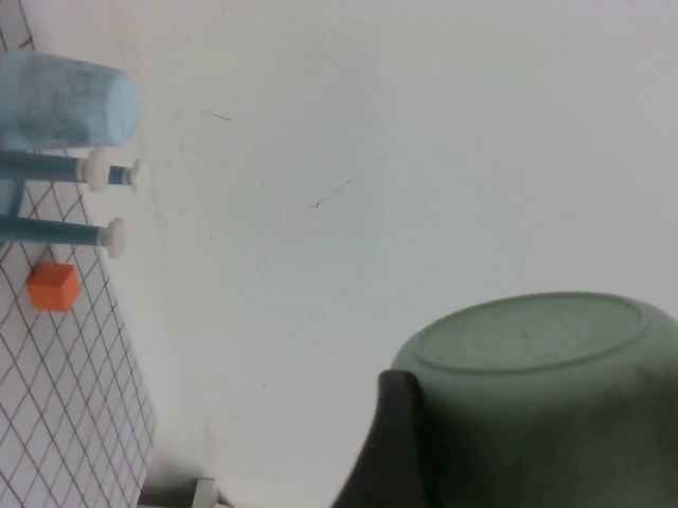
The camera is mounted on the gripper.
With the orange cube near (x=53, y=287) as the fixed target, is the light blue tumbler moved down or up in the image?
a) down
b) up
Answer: a
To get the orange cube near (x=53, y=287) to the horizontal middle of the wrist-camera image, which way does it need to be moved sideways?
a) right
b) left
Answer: a
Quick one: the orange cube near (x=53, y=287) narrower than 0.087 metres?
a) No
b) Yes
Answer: b
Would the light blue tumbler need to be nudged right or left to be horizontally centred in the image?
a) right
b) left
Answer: a
